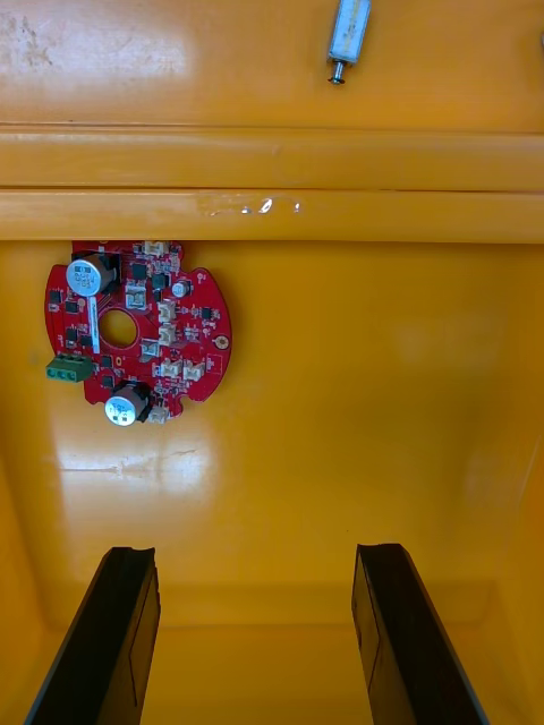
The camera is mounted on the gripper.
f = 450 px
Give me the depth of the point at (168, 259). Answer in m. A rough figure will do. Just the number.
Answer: 0.19
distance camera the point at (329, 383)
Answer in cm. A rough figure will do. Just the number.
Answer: 23
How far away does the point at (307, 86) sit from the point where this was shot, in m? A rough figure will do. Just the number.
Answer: 0.18
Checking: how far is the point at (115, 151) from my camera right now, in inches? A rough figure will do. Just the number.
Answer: 5
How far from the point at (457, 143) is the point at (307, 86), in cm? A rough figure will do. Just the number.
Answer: 8
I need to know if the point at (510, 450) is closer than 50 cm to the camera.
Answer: Yes
